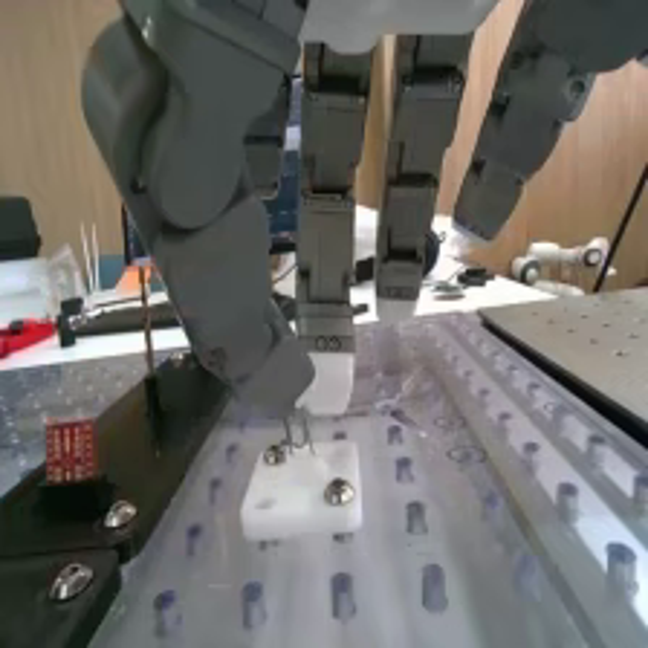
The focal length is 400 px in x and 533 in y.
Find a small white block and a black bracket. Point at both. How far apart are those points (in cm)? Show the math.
Small white block: pixel (302, 499), depth ≈ 13.2 cm
Black bracket: pixel (160, 449), depth ≈ 17.6 cm
Gap in the image plane ≈ 6.6 cm
Depth gap = 17.6 − 13.2 = 4.4 cm
Straight-line distance = √(gap in the image plane² + depth gap²) = √(6.6² + 4.4²) = 7.9 cm
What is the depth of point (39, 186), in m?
2.652
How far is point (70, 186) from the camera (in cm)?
265.2
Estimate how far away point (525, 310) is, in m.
0.335
